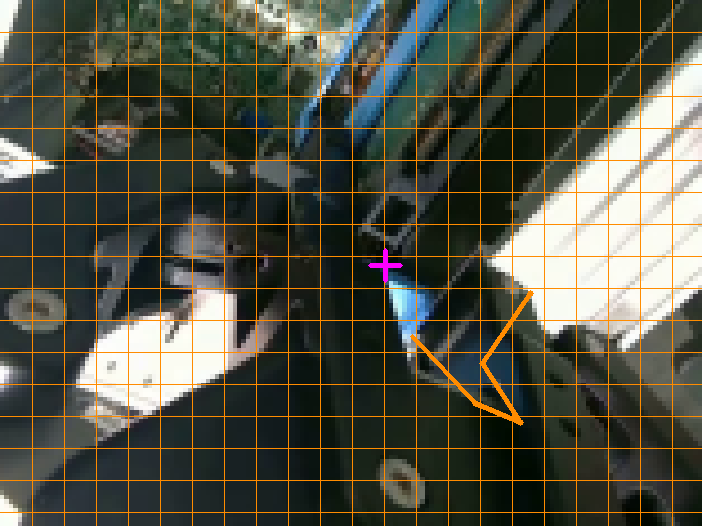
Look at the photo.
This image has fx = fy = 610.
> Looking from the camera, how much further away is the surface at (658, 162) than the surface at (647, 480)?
382 mm behind.
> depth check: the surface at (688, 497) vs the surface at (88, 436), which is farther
It's the surface at (688, 497).
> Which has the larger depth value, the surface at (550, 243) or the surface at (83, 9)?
the surface at (550, 243)
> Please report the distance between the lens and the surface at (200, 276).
About 108 mm.
